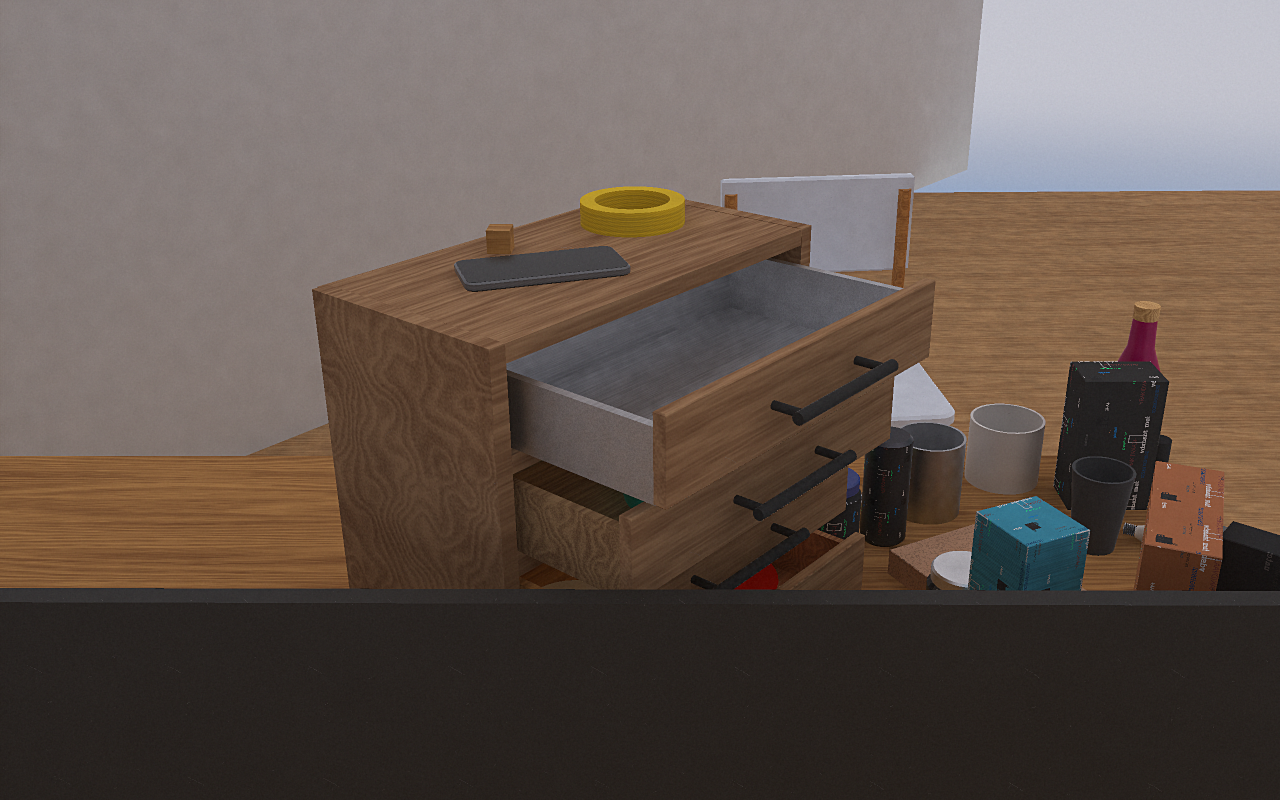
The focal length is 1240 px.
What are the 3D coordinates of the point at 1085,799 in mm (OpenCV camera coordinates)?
(357, 320, 995)

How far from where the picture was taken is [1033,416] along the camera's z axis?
1.582m

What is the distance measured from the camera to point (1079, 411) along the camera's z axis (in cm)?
147.1

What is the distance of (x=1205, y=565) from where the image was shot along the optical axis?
101.9cm

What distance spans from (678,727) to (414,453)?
0.315 meters

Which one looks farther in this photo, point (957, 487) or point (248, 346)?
point (248, 346)

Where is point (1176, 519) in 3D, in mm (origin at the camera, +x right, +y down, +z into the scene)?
(463, 103, 1070)

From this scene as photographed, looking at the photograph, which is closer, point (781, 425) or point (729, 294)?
point (781, 425)

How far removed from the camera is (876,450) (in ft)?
4.576

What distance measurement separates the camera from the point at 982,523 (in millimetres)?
1107

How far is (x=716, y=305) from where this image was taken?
127.7cm

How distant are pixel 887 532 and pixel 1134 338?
0.402m

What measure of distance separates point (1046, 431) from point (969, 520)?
82.89 inches

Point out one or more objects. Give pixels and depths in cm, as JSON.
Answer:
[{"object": "can", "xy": [887, 490], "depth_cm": 140.8}, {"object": "cup", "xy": [1101, 499], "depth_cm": 138.2}]

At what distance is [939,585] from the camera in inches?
46.90

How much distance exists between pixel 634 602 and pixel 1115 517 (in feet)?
2.330

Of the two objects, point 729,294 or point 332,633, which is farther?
point 729,294

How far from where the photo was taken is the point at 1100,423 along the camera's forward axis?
4.821 ft
